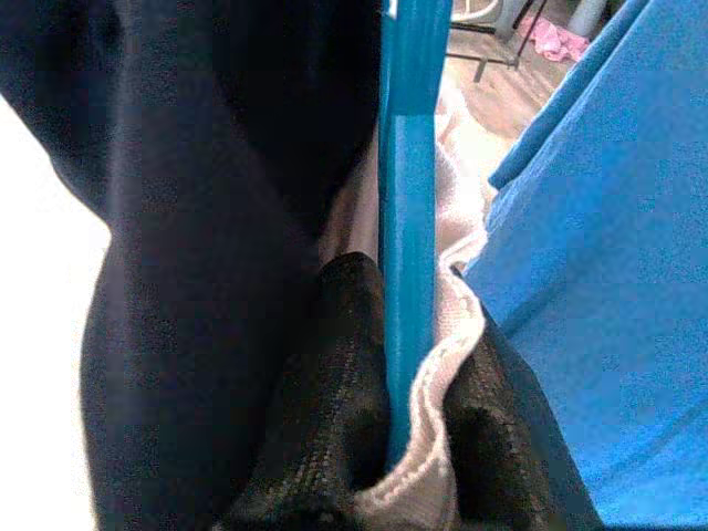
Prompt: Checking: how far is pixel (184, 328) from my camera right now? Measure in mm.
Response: 66 millimetres

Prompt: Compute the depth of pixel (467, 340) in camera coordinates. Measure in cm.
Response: 6.1 centimetres

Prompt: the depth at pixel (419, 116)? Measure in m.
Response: 0.065 metres

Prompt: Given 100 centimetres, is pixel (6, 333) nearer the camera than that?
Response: yes

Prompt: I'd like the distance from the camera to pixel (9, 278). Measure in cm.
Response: 80.6 centimetres

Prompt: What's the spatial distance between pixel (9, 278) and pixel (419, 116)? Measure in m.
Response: 0.975 metres

